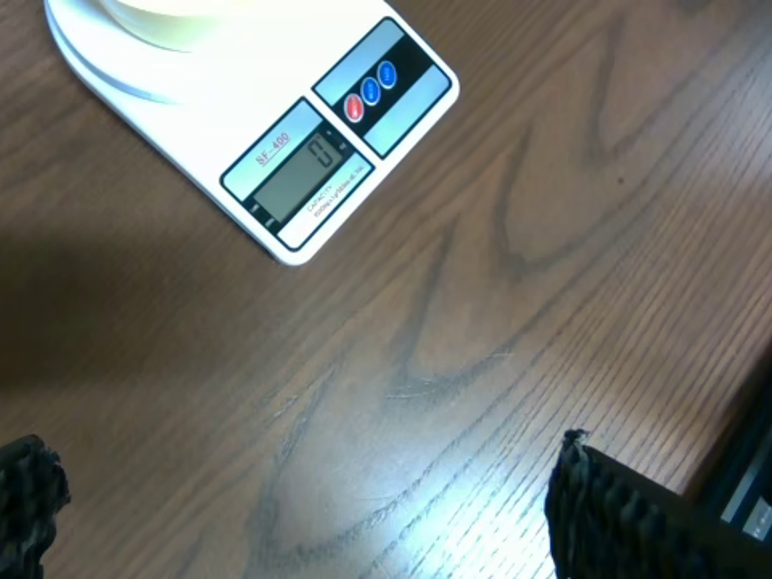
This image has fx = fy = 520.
<question>How much higher or lower than the tool line is the pale yellow bowl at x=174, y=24, as seen by the wrist camera?
[A] 7.7 centimetres down [B] 7.7 centimetres up</question>
<answer>[B]</answer>
<question>How much higher or lower than the tool line is the scale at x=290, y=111, as seen by the wrist camera?
[A] 3.5 centimetres up [B] 3.5 centimetres down</question>
<answer>[A]</answer>
<question>In which direction and by how much should the end effector translate sideways to align with the scale (centimetres)?</question>
<answer>1.0 centimetres left</answer>
<question>sideways offset the pale yellow bowl vs gripper
[A] 5.9 centimetres right [B] 5.9 centimetres left</question>
<answer>[B]</answer>
<question>if the hand moves 10 centimetres straight ahead, does it still fall short of the pale yellow bowl
[A] Yes [B] No</question>
<answer>[A]</answer>
<question>How far away along the pointing direction is the scale from the gripper fingertips?
[A] 12.4 centimetres [B] 22.2 centimetres</question>
<answer>[B]</answer>
